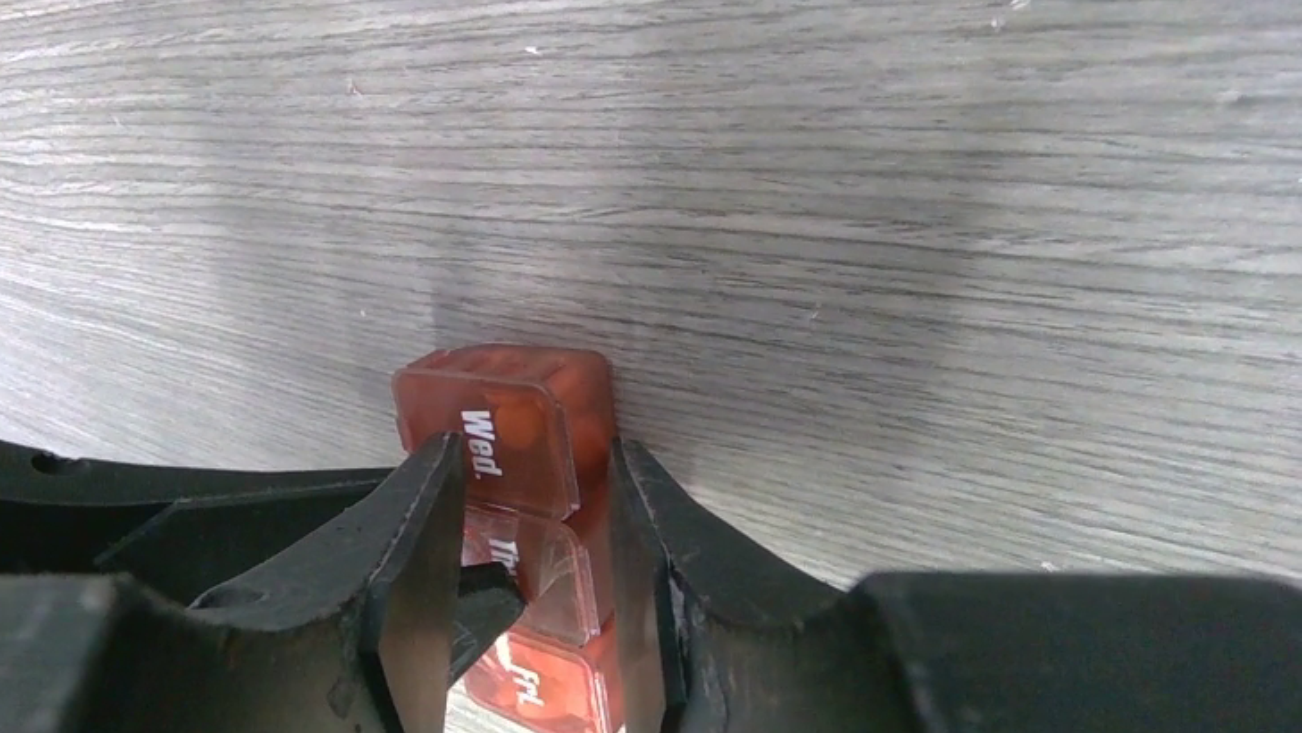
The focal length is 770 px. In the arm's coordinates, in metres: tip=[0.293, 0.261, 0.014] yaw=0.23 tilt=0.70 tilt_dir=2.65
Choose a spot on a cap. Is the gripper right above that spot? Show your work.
Cap: pixel (520, 395)
Where the gripper would land: (533, 454)
Gap right in the picture ≈ 0.002 m
Gap up in the picture ≈ 0.017 m
Picture right, in the arm's axes = (cos(yaw), sin(yaw)) = (cos(0.23), sin(0.23)) = (0.974, 0.228)
Picture up, in the arm's axes = (-sin(yaw), cos(yaw)) = (-0.228, 0.974)
Move = gap right × picture right + gap up × picture up = 0.002 × (0.974, 0.228) + 0.017 × (-0.228, 0.974) = (-0.002, 0.017) m
Target = tip + move = (0.293, 0.261) + (-0.002, 0.017) = (0.291, 0.278) m
Length of the move = √((-0.002)² + 0.017²) = 0.017 m
Lined up (within 0.02 m)? 0.017 < 0.02, so yes
